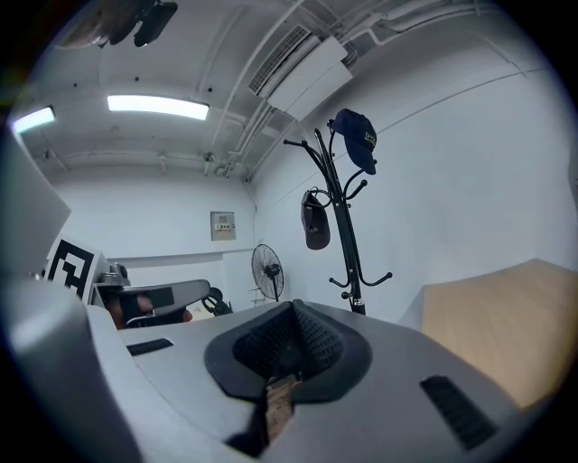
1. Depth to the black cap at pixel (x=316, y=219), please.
Estimated at 72.6 cm.
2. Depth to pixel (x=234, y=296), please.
Estimated at 228.6 cm.
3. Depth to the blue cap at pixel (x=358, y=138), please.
Estimated at 36.3 cm.
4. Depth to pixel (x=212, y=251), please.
Estimated at 221.5 cm.
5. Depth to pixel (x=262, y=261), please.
Estimated at 198.6 cm.
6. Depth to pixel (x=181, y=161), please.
Estimated at 193.8 cm.
